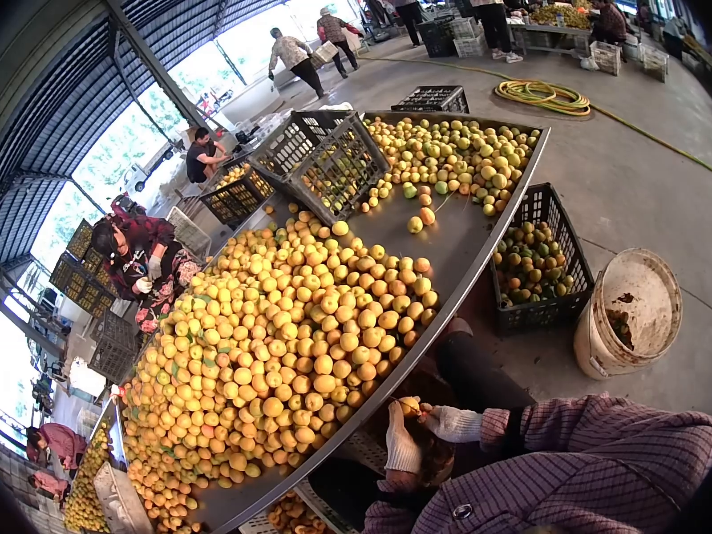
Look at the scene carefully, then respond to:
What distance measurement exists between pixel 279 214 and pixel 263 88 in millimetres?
3895

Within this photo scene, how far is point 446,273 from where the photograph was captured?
68.1 centimetres

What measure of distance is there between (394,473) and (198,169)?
353.4cm

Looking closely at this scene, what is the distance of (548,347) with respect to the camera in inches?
29.54

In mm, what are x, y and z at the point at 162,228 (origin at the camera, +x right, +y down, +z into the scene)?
(-1113, -207, 1270)

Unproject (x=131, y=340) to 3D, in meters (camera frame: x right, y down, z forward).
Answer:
(-1.590, 0.552, 1.403)

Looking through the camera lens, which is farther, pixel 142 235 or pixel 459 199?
pixel 142 235

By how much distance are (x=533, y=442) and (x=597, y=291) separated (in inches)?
17.29

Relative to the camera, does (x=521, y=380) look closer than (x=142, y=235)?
Yes

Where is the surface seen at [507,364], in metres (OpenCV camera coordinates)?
(0.523, 0.344, 0.800)

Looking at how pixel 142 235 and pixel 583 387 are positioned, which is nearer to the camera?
pixel 583 387

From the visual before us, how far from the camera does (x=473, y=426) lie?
36.7 cm

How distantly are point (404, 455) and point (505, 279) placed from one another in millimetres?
745

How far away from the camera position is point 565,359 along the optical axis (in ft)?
2.29

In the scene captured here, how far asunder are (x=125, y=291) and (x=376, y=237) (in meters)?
1.46

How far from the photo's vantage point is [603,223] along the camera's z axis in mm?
816

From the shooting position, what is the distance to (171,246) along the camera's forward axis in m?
1.32

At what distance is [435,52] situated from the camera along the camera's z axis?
7.662 feet

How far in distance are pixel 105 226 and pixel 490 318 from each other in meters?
1.85

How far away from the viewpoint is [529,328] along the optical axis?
31.72 inches

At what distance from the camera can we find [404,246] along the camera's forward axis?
80.8 centimetres
